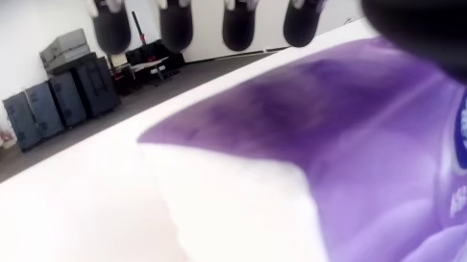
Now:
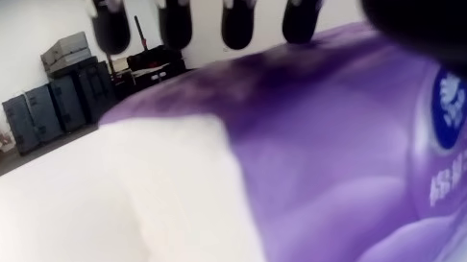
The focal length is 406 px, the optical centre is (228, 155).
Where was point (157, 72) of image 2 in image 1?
[156, 66]
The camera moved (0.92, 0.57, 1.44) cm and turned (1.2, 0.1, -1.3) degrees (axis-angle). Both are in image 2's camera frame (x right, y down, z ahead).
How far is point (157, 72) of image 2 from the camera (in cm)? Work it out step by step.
Same point in image 1: (156, 66)
Lens distortion: small
Without the rotation = (156, 66) rotated by (-1.2, -0.1, 1.3) degrees = (158, 73)
Shift in x = 158 - 157 = 1 px, too small to triangulate
Depth ~ 624.0 cm
